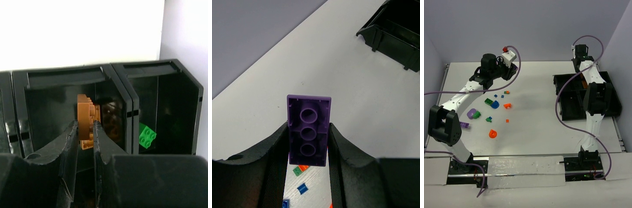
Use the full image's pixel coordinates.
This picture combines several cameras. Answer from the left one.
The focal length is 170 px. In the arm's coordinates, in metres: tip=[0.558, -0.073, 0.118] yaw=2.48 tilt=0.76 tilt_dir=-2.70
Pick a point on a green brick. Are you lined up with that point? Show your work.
Green brick: pixel (147, 135)
Spot straight below the gripper: (85, 124)
Offset right in the picture: about 0.147 m
Offset up in the picture: about -0.067 m
Picture right, in the arm's axes = (cos(yaw), sin(yaw)) = (cos(2.48), sin(2.48)) = (-0.789, 0.614)
Picture up, in the arm's axes = (-sin(yaw), cos(yaw)) = (-0.614, -0.789)
Move = offset right * picture right + offset up * picture up = 0.147 * (-0.789, 0.614) + (-0.067) * (-0.614, -0.789) = (-0.075, 0.143) m
Goal = tip + move = (0.558, -0.073) + (-0.075, 0.143) = (0.483, 0.070) m
Length of the move = sqrt((-0.075)^2 + 0.143^2) = 0.161 m
Lined up (within 0.02 m)? 0.161 >= 0.02, so no
